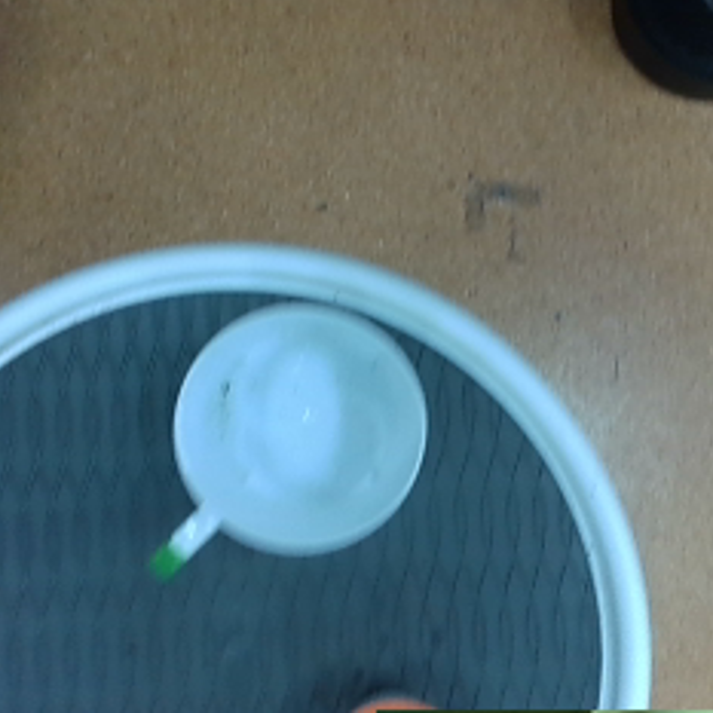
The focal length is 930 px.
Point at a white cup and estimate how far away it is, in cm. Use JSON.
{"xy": [301, 426], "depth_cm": 33.8}
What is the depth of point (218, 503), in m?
0.284
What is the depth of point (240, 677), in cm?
34.4
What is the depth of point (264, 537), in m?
0.273
